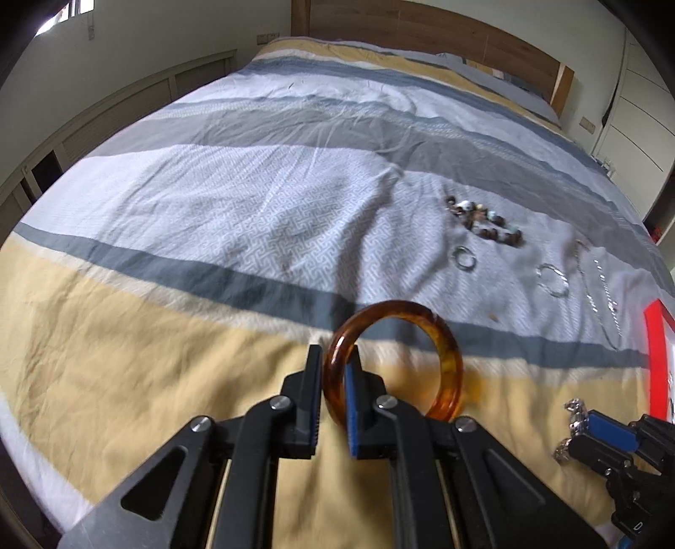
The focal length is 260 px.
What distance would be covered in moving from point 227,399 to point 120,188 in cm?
28.3

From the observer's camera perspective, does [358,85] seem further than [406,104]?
Yes

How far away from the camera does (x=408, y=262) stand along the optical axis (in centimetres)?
18.1

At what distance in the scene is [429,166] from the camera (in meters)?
0.269

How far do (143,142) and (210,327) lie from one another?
15.57 inches

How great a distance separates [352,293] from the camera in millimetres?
161

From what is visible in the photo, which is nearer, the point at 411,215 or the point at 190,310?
the point at 190,310

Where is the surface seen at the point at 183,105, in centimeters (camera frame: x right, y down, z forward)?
(-35.4, -42.1, 42.3)

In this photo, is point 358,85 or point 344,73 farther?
point 344,73

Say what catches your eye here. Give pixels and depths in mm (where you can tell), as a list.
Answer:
- large made bed (252,220): 190 mm
- wooden headboard (422,31)

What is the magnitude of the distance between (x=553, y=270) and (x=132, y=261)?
0.383 m

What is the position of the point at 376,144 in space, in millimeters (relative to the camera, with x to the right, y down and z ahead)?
(53, -175, 288)

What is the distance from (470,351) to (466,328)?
0.053 ft

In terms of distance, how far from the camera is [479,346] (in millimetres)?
149

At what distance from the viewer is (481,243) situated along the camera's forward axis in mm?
200

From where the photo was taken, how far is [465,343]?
0.150 meters

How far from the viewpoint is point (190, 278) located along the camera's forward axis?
15.8cm

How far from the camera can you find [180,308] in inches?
5.74
